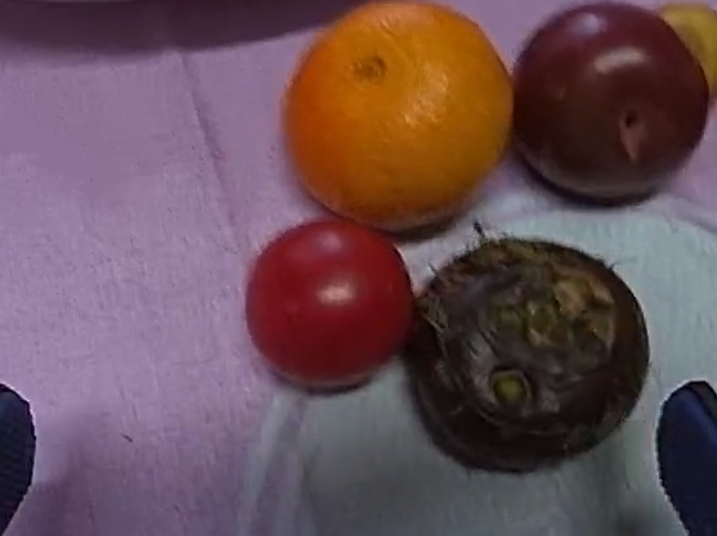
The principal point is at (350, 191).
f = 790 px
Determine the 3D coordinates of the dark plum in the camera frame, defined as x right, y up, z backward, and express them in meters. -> (0.049, 0.014, -0.141)
